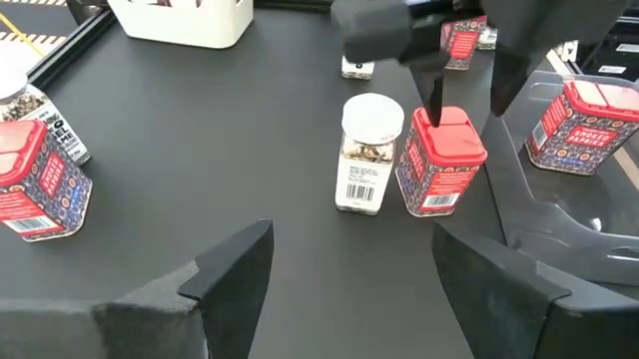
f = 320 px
### If the jar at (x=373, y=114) were packed so it is in the same image column as the red lid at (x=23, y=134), would that mean pushing it left?
Options: yes | no
yes

### Where would you grab the red lid, its right or left side, to pull it in toward the middle of the image?
Options: left | right
right

